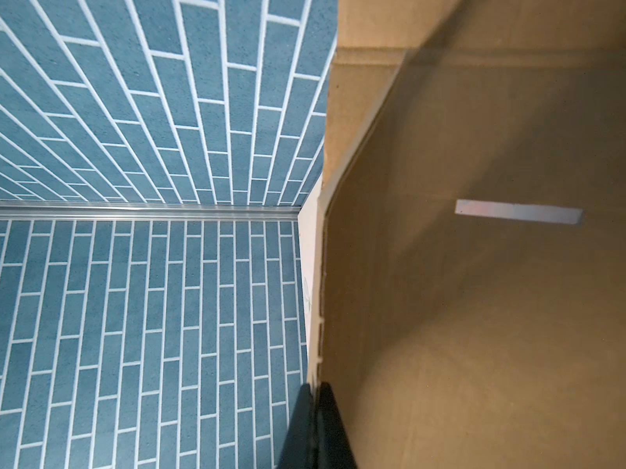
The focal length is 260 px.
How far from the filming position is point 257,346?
0.67 metres

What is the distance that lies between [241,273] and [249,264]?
0.105ft

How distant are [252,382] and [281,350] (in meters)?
0.10

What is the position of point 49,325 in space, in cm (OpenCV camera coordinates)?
(-57.5, 18.6, 56.8)

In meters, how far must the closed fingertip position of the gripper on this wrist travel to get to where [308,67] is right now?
0.35

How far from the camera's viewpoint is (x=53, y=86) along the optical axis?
0.34m

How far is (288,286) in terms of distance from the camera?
0.73m

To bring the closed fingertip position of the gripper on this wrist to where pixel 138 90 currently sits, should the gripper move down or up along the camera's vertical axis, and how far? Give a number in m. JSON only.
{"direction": "up", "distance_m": 0.230}

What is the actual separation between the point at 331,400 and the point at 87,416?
2.411ft

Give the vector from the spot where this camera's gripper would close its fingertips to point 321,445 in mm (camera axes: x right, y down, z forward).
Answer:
(3, -4, -27)

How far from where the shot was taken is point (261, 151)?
503 mm

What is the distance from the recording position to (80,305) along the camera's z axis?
593mm

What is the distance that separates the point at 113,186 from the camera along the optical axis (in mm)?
575

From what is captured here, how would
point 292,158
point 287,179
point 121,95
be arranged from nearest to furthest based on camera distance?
point 121,95 < point 292,158 < point 287,179

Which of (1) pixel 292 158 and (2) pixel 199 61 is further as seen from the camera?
(1) pixel 292 158

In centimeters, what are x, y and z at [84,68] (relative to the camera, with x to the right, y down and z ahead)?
(-26.8, -18.2, 31.8)

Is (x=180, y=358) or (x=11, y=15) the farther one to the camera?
(x=180, y=358)

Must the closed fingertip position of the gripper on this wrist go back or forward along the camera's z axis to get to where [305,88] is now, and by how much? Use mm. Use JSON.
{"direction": "forward", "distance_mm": 279}

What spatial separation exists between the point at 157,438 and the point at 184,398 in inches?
3.35

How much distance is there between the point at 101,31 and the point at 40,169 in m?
0.37

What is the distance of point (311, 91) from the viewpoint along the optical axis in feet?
1.24

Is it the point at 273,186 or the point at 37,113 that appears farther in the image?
the point at 273,186

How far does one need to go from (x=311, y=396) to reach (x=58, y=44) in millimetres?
415

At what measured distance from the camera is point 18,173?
1.644ft

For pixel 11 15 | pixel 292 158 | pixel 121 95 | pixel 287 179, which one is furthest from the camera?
pixel 287 179

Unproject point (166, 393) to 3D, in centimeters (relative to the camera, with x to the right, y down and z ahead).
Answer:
(-33.6, 34.1, 58.9)

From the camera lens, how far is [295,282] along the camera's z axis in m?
0.74
